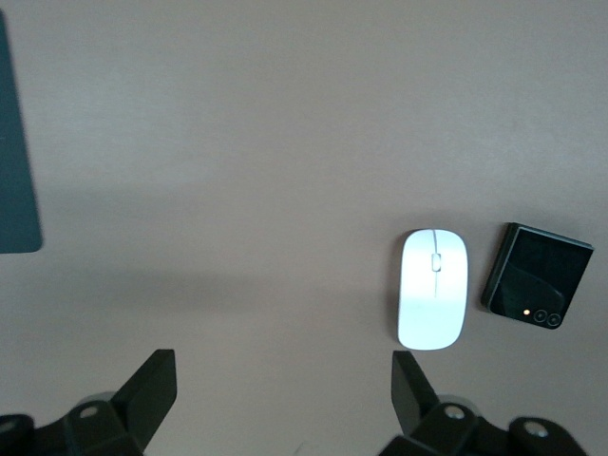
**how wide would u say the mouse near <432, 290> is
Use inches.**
2.3 in

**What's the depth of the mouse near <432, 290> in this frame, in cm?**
31.5 cm

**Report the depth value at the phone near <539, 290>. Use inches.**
12.9 in

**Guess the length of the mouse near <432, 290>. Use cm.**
11.0 cm

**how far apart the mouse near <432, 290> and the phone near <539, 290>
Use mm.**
101 mm

